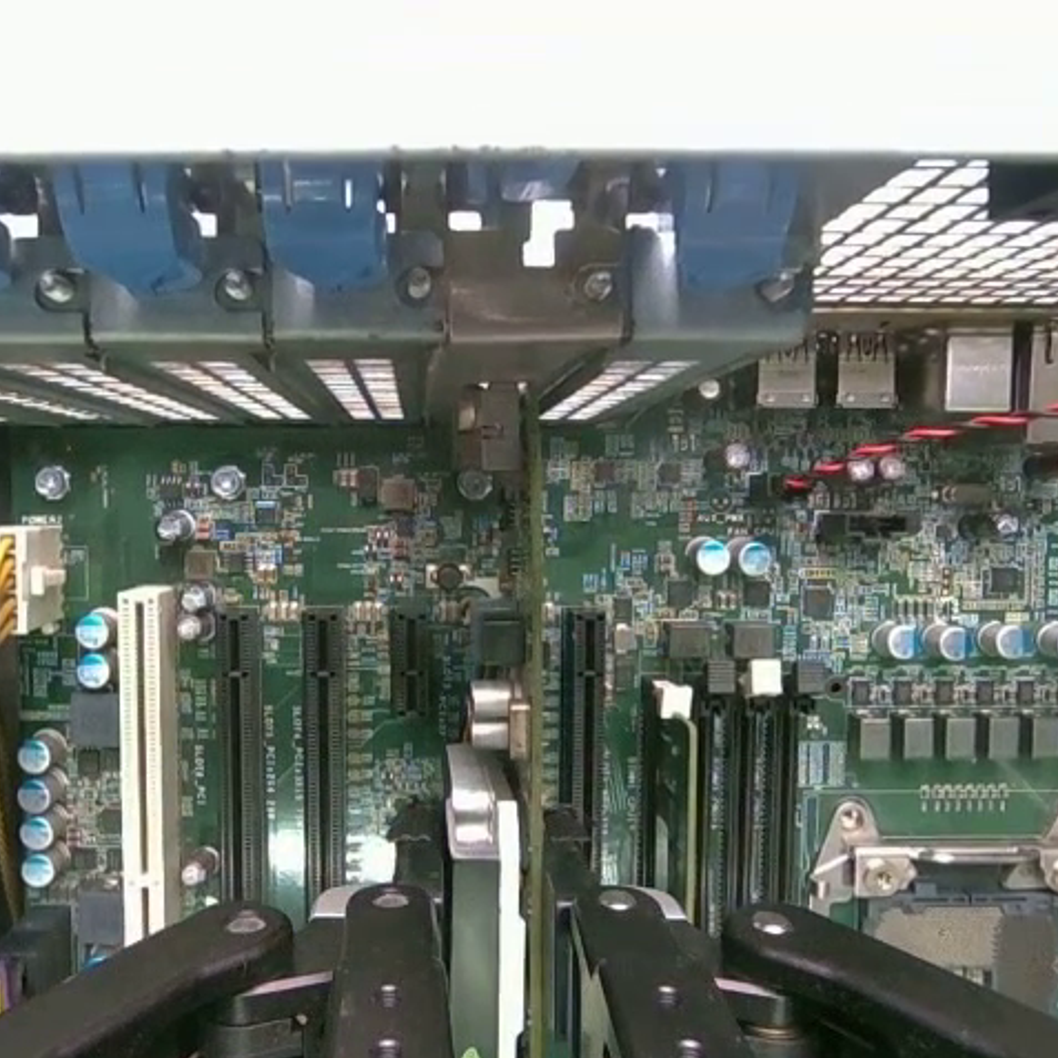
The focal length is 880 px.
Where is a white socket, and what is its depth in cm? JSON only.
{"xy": [145, 735], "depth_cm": 19.9}
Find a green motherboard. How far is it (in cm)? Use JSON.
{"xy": [282, 535], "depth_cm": 20.8}
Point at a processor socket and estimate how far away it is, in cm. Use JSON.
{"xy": [961, 877], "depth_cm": 21.2}
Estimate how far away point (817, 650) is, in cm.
21.1
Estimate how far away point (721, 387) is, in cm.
20.5
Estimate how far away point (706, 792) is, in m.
0.21
